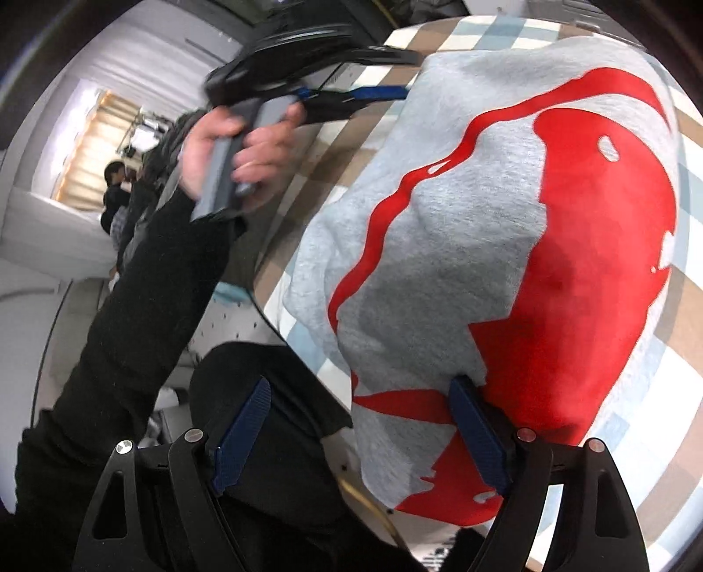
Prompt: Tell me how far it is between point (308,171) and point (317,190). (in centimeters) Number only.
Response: 4.2

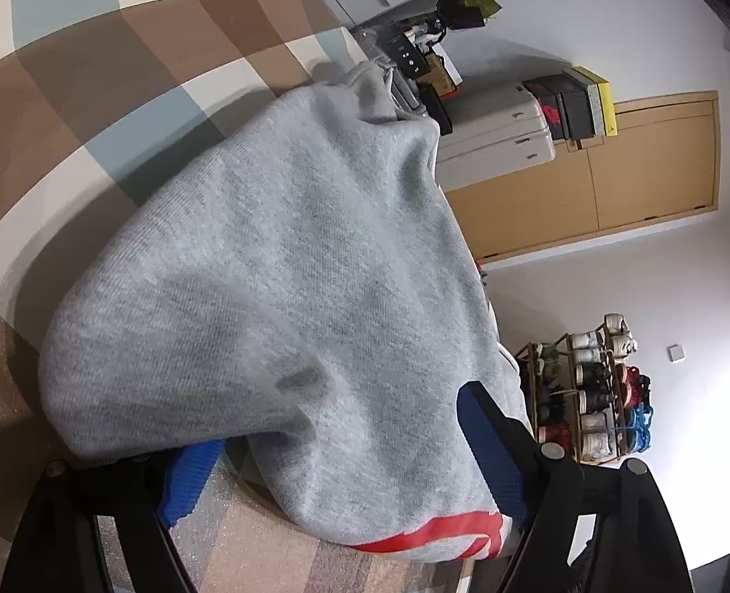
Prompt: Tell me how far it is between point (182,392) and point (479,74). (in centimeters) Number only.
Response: 179.9

